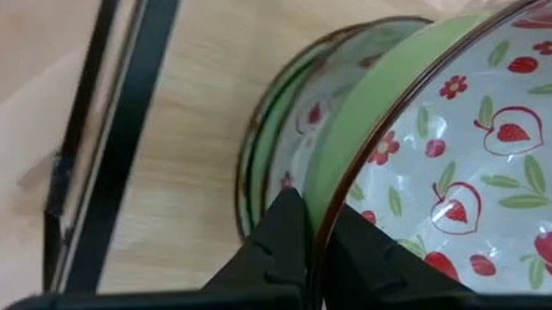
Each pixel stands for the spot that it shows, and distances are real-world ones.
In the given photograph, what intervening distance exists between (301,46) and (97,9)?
6.99 inches

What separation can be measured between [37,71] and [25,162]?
65 mm

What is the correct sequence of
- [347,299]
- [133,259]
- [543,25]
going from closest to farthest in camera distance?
[347,299] < [543,25] < [133,259]

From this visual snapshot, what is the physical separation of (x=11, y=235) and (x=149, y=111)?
0.642 feet

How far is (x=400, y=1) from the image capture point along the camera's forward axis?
215mm

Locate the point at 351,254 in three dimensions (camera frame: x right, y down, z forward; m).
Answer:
(0.013, 0.018, 0.072)

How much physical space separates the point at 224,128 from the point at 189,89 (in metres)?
0.024

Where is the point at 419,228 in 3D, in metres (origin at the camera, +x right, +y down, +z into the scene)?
(0.054, 0.028, 0.152)

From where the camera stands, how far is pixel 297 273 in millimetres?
65

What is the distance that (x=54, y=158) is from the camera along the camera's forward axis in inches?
11.55

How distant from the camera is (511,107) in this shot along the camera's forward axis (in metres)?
0.140

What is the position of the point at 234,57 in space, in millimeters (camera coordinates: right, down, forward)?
(-19, -45, 184)

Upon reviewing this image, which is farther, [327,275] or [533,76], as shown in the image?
[533,76]

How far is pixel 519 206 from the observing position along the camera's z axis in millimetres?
153

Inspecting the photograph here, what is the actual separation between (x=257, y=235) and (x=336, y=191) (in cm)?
1.9

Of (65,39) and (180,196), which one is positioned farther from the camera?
(65,39)

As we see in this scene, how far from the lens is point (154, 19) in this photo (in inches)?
5.48

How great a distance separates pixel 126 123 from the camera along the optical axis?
141 mm

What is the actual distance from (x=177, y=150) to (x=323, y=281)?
0.363 feet

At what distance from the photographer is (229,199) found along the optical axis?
0.645 feet

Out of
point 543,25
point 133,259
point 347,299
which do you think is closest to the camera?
point 347,299

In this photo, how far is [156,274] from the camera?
0.188m

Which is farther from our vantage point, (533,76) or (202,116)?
(202,116)
